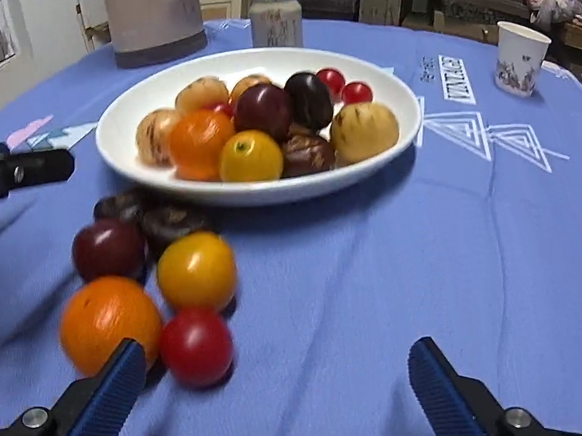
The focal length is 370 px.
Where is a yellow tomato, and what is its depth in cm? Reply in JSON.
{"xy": [196, 271], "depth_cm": 15.7}
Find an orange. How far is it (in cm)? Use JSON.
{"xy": [109, 324], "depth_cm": 13.0}
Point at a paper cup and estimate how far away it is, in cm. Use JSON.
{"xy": [521, 59], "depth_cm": 32.0}
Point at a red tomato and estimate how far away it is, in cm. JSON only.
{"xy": [196, 346], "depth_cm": 13.6}
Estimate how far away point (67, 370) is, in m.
0.15
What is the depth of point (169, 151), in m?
0.22
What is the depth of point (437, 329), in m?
0.16
